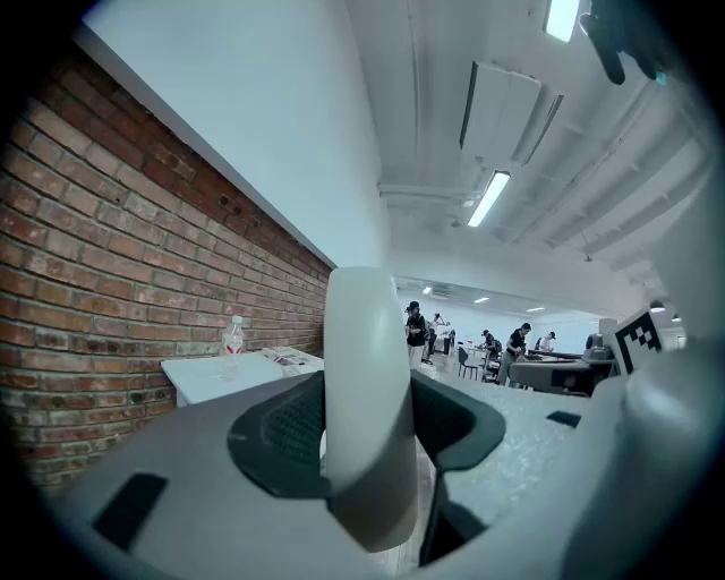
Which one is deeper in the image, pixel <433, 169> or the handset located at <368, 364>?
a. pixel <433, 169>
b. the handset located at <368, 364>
a. pixel <433, 169>
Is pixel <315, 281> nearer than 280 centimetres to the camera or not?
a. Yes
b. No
a. Yes
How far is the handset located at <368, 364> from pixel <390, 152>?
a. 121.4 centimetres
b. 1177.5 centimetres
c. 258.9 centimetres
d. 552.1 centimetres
c. 258.9 centimetres
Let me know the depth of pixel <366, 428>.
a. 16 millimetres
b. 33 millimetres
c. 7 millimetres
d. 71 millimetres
d. 71 millimetres
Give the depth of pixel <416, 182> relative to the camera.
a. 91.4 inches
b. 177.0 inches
a. 91.4 inches
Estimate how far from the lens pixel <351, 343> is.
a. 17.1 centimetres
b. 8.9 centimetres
b. 8.9 centimetres
